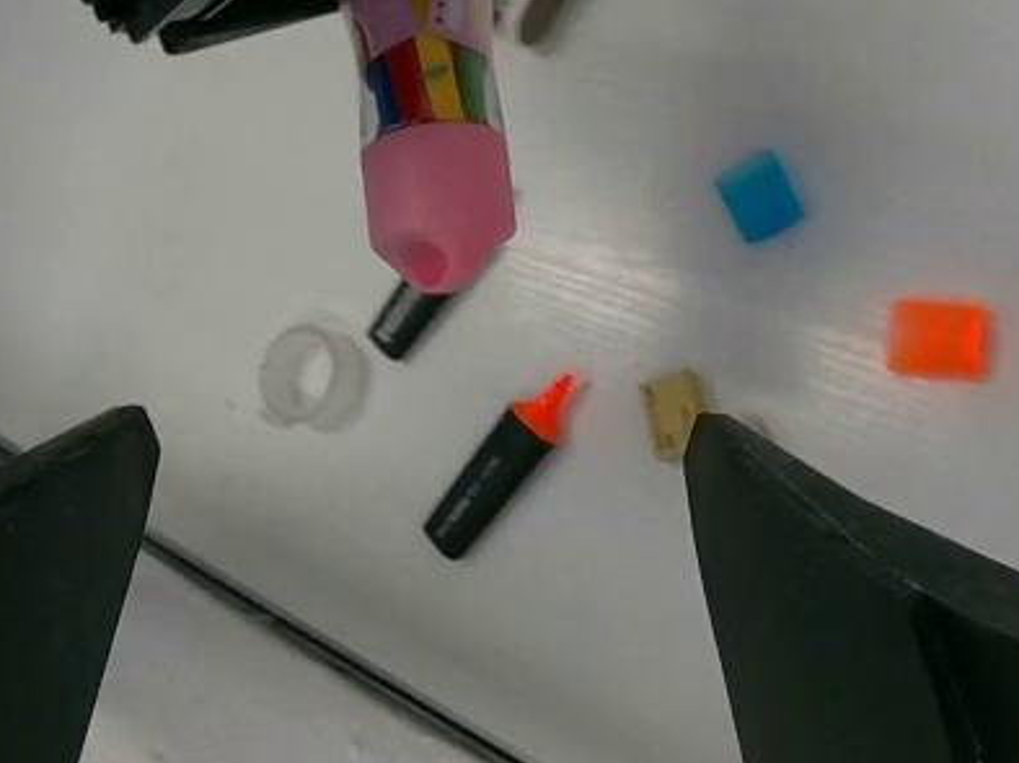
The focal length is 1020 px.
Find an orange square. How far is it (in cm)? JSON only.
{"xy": [934, 337], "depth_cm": 35.5}
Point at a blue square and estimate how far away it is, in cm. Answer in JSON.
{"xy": [756, 187], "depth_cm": 39.9}
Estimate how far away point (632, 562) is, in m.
0.414
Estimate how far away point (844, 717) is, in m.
0.089
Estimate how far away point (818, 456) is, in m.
0.380
